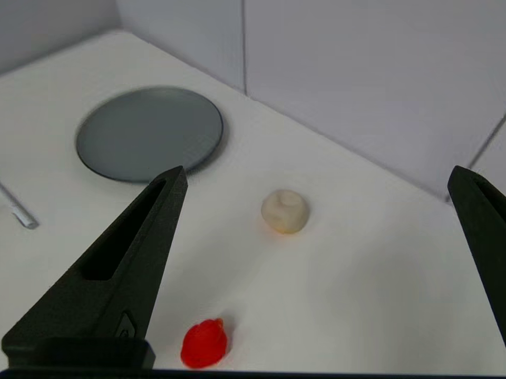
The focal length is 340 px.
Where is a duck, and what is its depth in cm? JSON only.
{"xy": [203, 343], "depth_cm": 33.7}
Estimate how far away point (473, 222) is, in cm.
10.8
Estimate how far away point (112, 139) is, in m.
0.571
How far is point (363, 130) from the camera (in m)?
0.560
